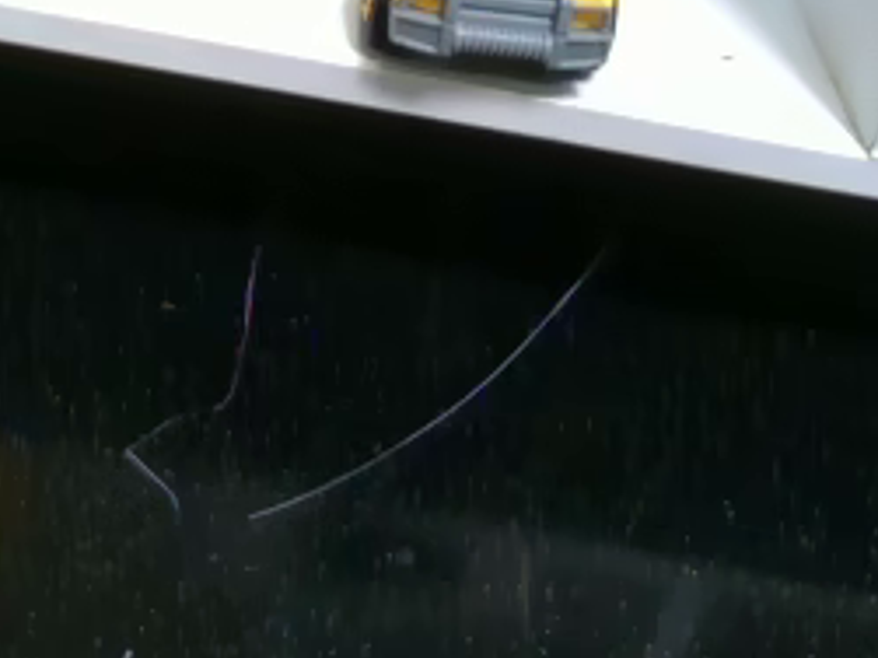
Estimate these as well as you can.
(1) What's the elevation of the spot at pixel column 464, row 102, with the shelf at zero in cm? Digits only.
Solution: 0.0
